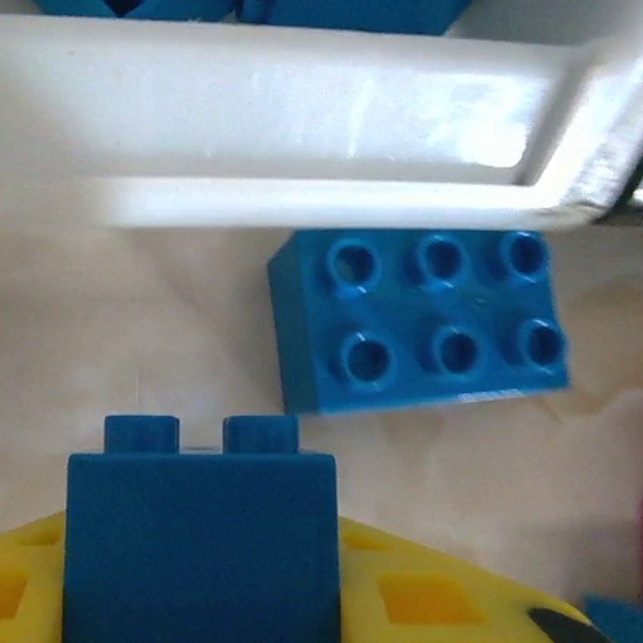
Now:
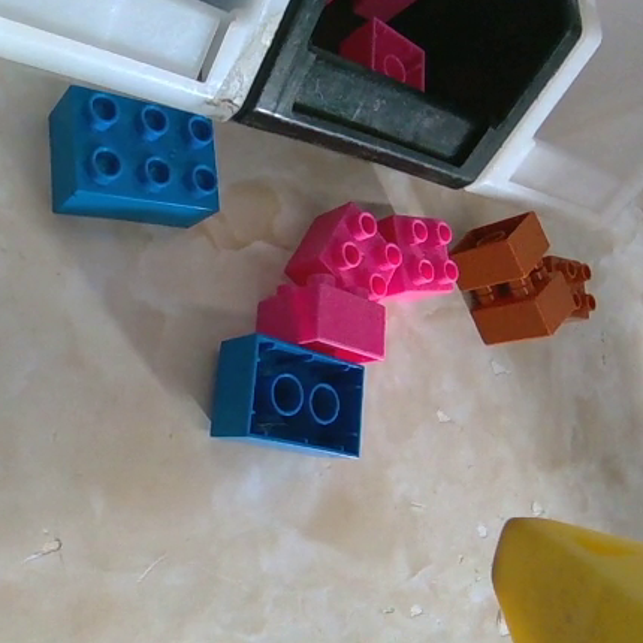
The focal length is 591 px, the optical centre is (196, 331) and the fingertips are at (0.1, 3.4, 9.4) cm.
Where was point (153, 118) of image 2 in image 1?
[439, 258]
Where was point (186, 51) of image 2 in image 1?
[498, 141]
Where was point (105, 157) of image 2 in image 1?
[363, 350]
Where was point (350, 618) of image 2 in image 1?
out of view
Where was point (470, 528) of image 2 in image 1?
out of view
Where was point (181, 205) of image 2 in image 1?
[499, 392]
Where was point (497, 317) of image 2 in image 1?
out of view
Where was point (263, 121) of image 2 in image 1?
out of view
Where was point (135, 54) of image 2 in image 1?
[401, 171]
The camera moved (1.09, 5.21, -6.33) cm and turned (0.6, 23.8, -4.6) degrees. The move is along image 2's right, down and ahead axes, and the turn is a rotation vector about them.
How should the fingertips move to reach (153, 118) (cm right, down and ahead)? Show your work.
Match in image 1: (439, 258)
Lens distortion: small
With the camera's turn undone = (439, 258) rotated by (-0.6, -23.8, 4.6) degrees = (186, 278)
Disparity in y = 278 - 118 = 160 px
Pixels from centre = 278 - 331 = -53 px
Depth = (focal length * move down - pixels from centre * move ahead) / disparity = (591 * 5.21 - (-53) * (-6.33)) / 160 = (3079.11 - 335.49) / 160 = 2743.62 / 160 = 17.1 cm
Right of the camera = (x - centre x) * depth / focal length = (153 - 196) * 17.1 / 591 = -1.2 cm
Down from the camera = (y - centre y) * depth / focal length = (118 - 331) * 17.1 / 591 = -6.2 cm
From the fingertips = (right, down, depth) - fingertips = (-1.2, -6.2, 17.1) - (0.1, 3.4, 9.4) = (-1.3, -9.6, 7.7) cm
Between the fingers? no
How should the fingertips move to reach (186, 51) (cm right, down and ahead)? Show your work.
Match in image 1: (498, 141)
Lens distortion: small
With the camera's turn undone = (498, 141) rotated by (-0.6, -23.8, 4.6) degrees = (241, 181)
Disparity in y = 181 - 51 = 130 px
Pixels from centre = 181 - 331 = -150 px
Depth = (focal length * move down - pixels from centre * move ahead) / disparity = (591 * 5.21 - (-150) * (-6.33)) / 130 = (3079.11 - 949.5) / 130 = 2129.61 / 130 = 16.4 cm
Right of the camera = (x - centre x) * depth / focal length = (186 - 196) * 16.4 / 591 = -0.3 cm
Down from the camera = (y - centre y) * depth / focal length = (51 - 331) * 16.4 / 591 = -7.8 cm
From the fingertips = (right, down, depth) - fingertips = (-0.3, -7.8, 16.4) - (0.1, 3.4, 9.4) = (-0.4, -11.2, 7.0) cm
Between the fingers? no
